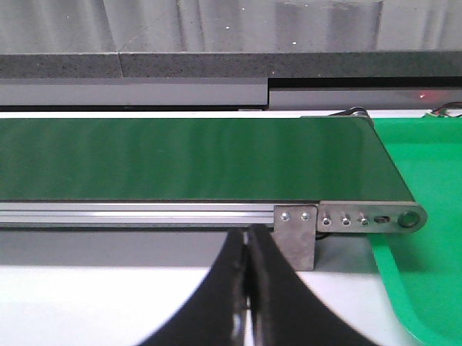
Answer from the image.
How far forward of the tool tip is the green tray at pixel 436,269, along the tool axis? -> 16.7 centimeters ahead.
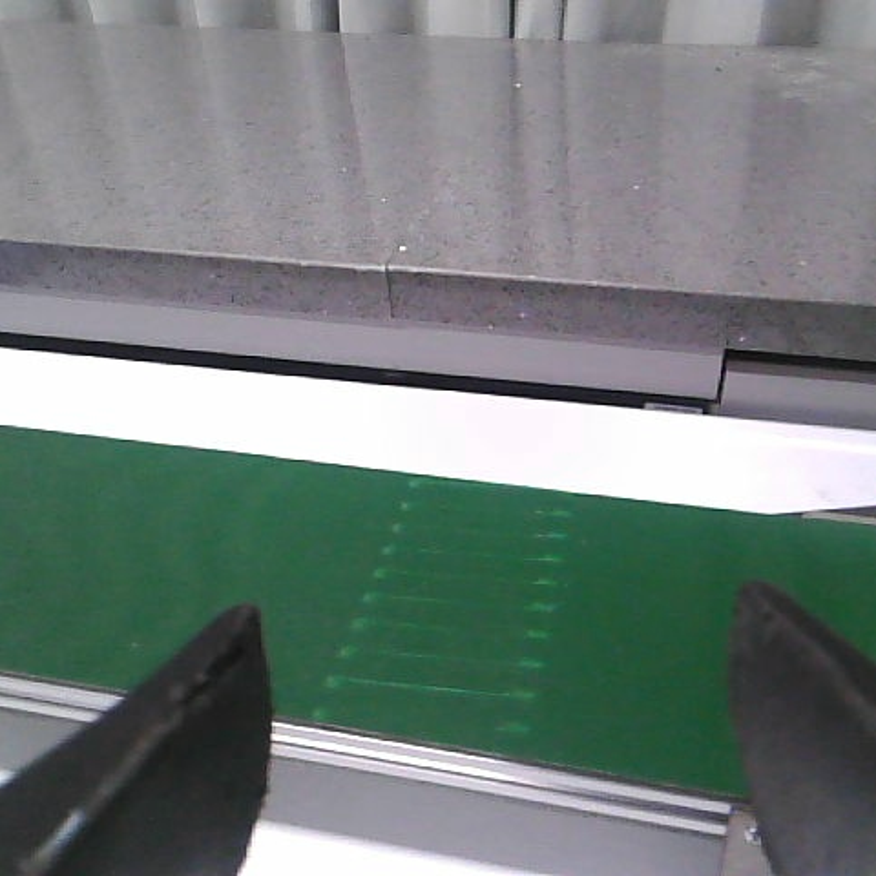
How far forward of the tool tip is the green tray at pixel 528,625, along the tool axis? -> 21.7 centimeters ahead.
